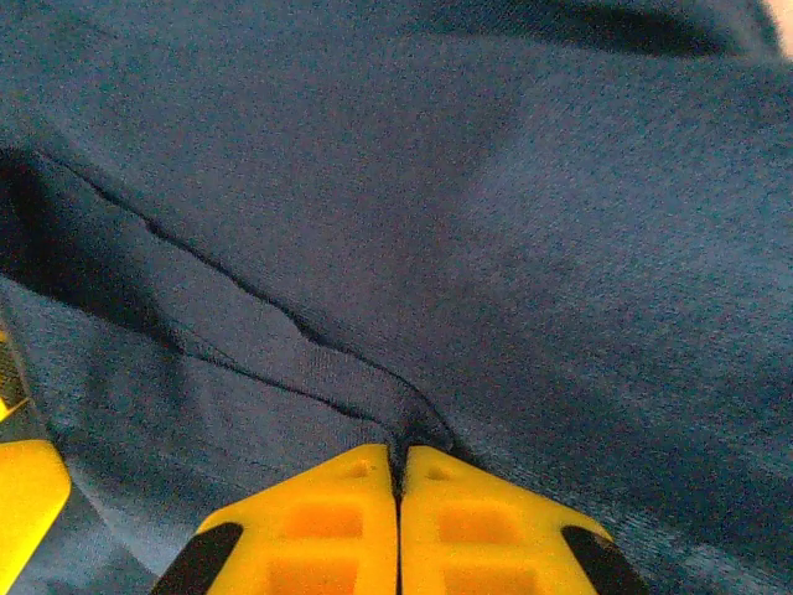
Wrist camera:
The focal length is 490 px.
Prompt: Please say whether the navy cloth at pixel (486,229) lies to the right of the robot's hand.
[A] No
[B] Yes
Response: [B]

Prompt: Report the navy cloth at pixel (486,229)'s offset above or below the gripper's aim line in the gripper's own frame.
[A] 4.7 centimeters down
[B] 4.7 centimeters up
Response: [B]

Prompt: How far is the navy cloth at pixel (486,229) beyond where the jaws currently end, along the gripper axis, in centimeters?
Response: 0.7 centimeters

